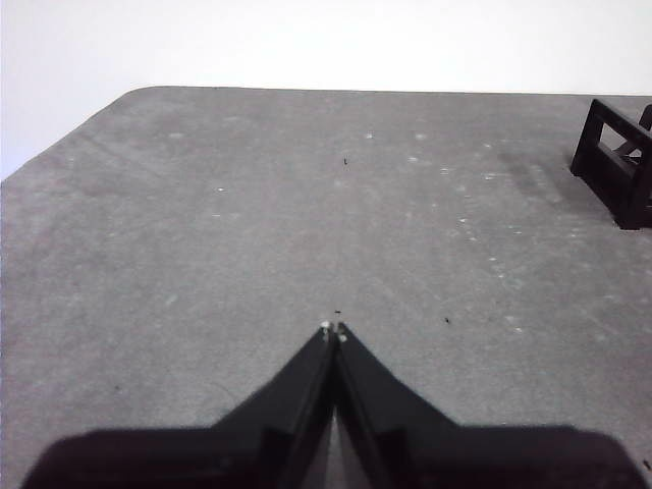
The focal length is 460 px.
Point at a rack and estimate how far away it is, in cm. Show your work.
Pixel: (616, 162)
Opposite edges: (610, 106), (610, 210)
Apparent size = 210 - 106 = 104 px
Physical size ≈ 9.9 cm
Depth = focal length * physical size / apparent size = 460 * 9.9 / 104 = 43.8 cm
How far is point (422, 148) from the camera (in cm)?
55.5
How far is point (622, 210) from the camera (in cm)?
40.9
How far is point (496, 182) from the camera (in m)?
0.480
